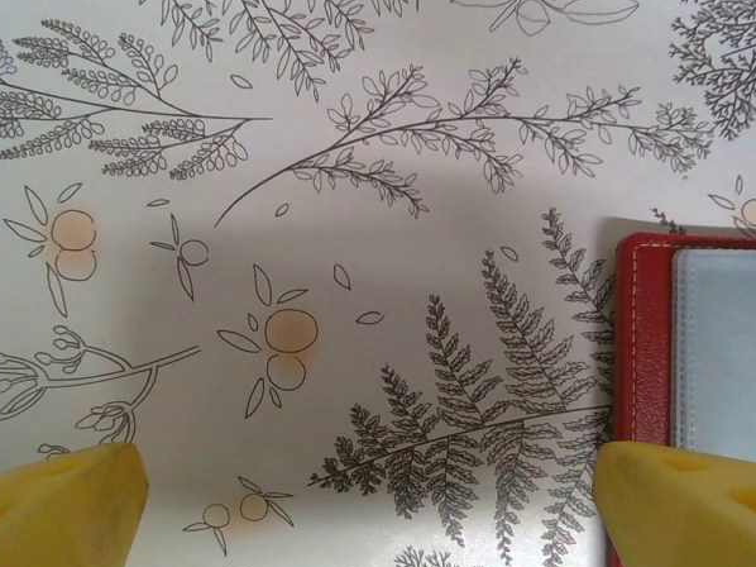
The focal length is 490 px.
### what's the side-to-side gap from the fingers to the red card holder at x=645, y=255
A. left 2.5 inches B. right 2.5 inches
B

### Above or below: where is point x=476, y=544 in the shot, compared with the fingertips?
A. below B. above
A

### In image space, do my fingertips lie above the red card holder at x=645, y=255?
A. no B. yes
A

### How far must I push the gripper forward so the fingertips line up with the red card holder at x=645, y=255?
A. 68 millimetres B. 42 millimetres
B

